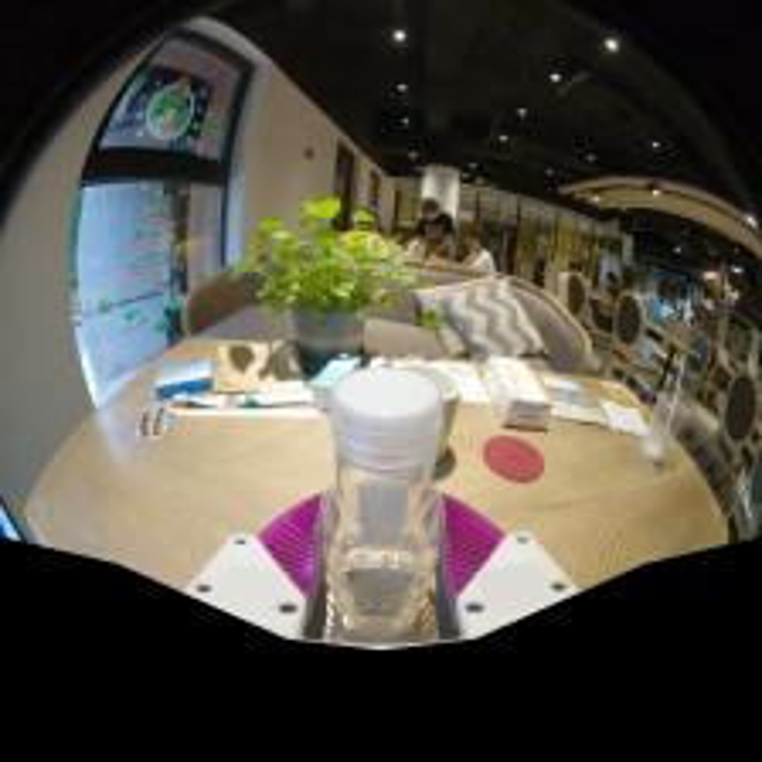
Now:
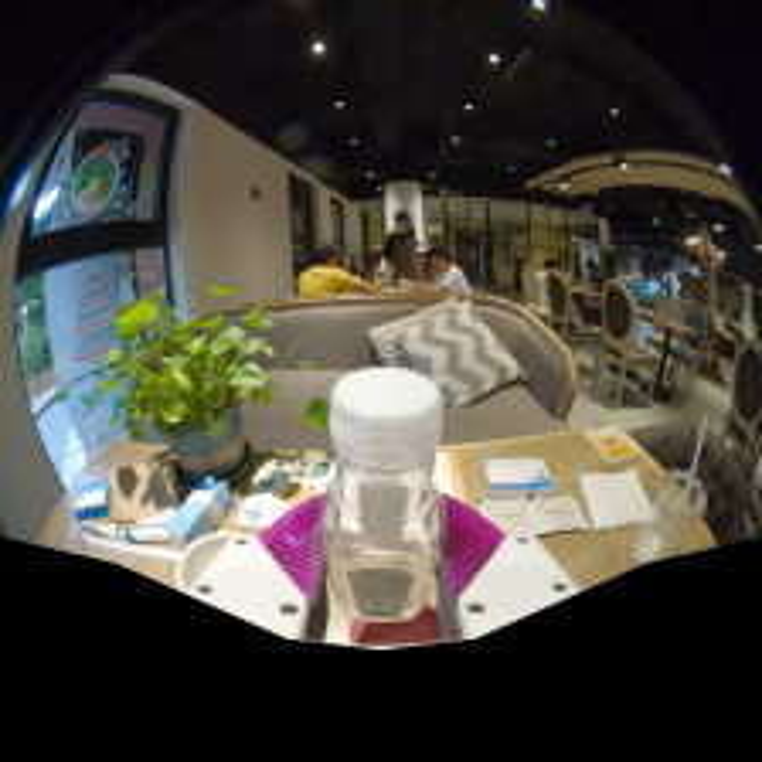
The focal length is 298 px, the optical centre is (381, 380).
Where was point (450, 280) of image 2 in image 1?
[481, 263]
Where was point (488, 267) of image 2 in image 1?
[510, 260]
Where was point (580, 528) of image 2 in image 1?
[604, 426]
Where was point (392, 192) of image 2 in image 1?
[432, 174]
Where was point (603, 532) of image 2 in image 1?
[620, 432]
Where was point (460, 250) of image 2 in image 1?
[488, 239]
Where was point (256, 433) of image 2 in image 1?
hidden
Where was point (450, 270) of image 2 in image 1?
[482, 254]
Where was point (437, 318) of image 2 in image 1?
[479, 289]
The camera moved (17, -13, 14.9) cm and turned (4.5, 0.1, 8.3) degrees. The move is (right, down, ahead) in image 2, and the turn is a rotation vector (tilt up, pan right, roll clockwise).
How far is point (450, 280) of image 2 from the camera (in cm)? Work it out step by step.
In image 1: (481, 263)
Lens distortion: too large to triangulate
Depth by eye ≈ 251.3 cm
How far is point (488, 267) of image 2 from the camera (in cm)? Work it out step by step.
In image 1: (510, 260)
Lens distortion: too large to triangulate
Depth by eye ≈ 548.5 cm
